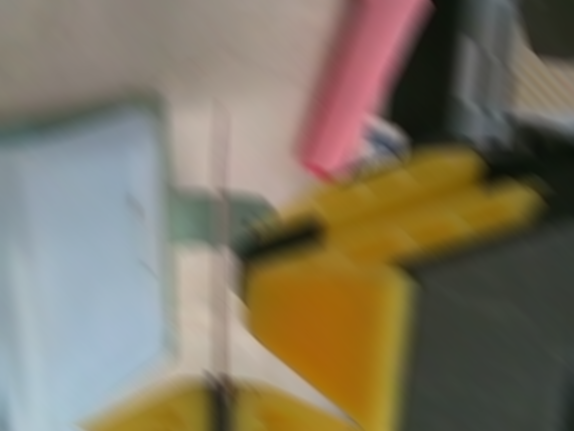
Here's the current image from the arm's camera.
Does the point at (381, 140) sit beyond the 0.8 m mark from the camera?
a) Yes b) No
b
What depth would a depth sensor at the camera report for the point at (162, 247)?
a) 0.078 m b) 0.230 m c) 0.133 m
b
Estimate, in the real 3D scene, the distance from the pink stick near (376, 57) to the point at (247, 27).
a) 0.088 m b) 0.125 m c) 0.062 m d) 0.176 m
a
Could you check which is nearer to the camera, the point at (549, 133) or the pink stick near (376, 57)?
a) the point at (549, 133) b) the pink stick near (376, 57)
a
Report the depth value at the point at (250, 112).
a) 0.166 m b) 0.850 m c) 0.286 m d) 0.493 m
c
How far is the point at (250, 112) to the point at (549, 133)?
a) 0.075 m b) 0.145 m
b
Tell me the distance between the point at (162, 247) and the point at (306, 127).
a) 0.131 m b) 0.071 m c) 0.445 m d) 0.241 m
a
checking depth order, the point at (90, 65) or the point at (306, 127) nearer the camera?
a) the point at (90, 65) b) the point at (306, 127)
a
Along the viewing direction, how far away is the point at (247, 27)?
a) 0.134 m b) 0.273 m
b
